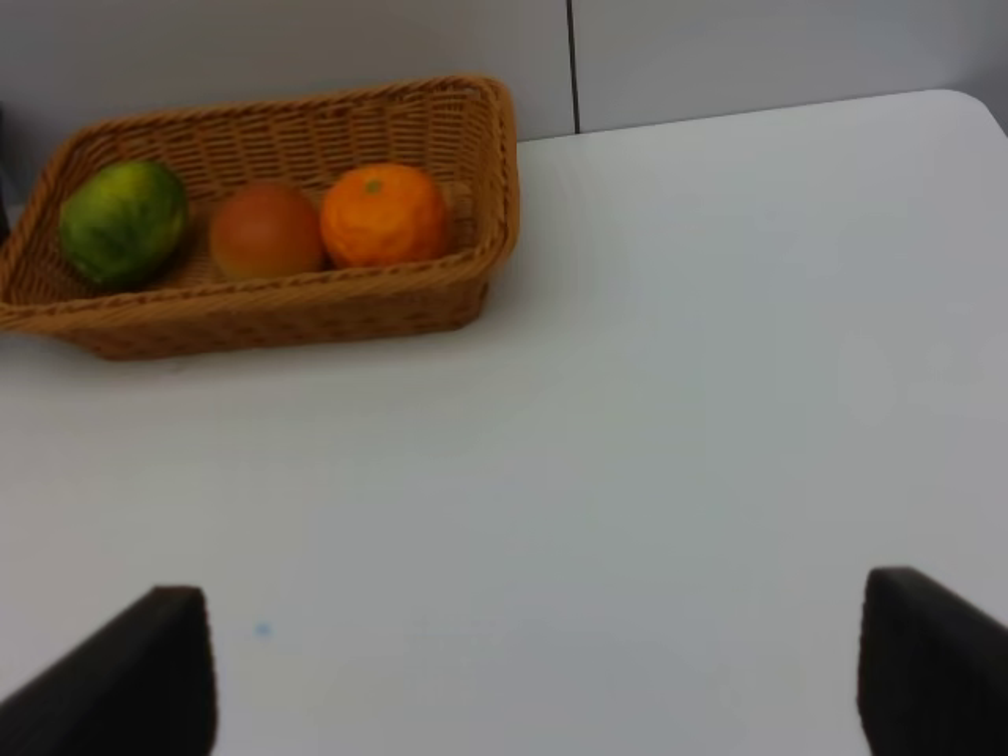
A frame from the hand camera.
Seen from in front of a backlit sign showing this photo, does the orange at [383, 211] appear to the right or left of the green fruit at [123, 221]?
right
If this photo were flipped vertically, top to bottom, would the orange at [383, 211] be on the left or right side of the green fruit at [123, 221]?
right
